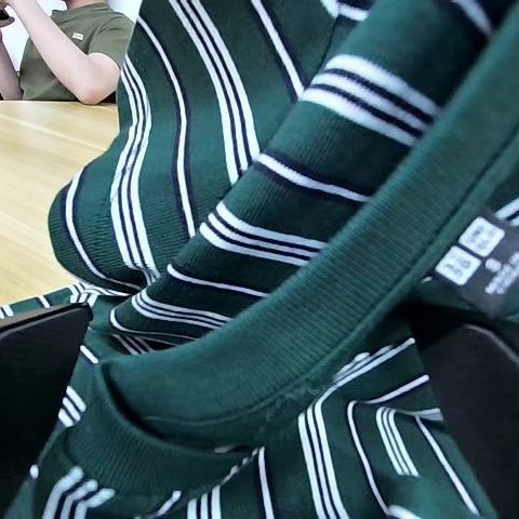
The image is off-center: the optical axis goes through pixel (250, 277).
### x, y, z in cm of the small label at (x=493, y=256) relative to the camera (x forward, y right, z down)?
(7.2, 5.3, -0.5)

